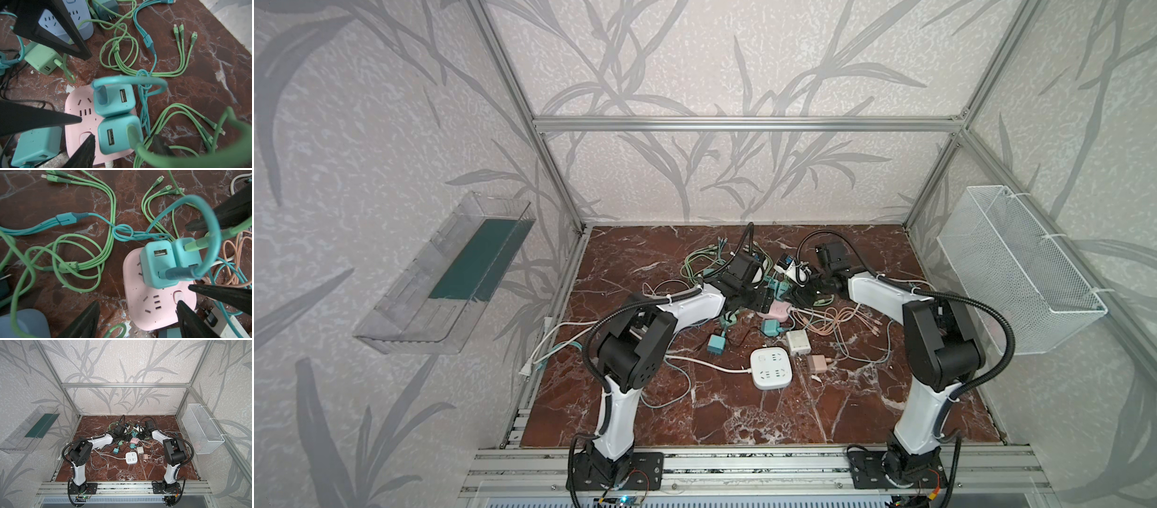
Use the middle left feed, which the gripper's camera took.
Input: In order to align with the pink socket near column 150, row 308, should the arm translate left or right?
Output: Right
